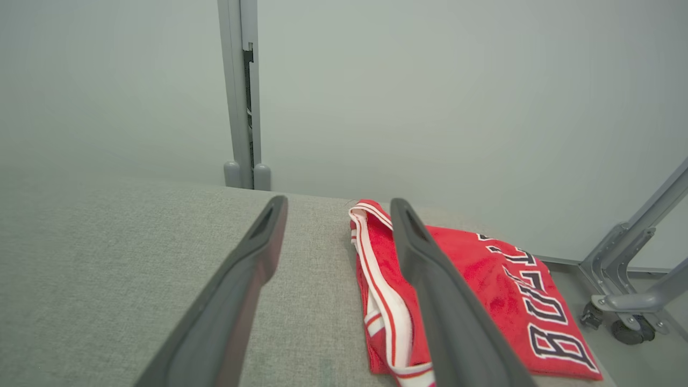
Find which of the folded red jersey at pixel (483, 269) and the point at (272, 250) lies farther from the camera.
folded red jersey at pixel (483, 269)
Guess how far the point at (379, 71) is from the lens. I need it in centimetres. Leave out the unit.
50.3
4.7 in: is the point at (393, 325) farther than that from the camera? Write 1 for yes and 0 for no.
1
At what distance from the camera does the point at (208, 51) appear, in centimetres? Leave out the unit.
48.4
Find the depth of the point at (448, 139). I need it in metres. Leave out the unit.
0.576
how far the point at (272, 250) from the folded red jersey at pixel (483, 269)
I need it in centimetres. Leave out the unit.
22.7
